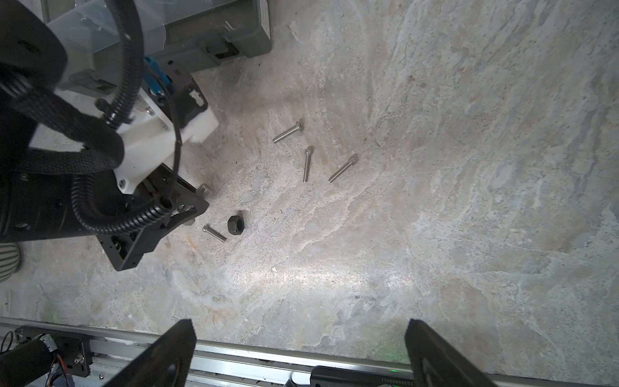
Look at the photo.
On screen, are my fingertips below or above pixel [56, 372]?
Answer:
Above
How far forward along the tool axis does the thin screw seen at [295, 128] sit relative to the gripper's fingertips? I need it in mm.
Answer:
195 mm
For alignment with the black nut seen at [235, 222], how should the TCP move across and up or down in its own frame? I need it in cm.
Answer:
Left 7.5 cm and down 4.6 cm
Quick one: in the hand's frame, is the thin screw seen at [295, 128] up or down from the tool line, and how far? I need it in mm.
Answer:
Up 52 mm
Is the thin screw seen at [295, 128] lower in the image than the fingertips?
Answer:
No
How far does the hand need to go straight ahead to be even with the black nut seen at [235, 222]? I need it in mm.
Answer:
168 mm
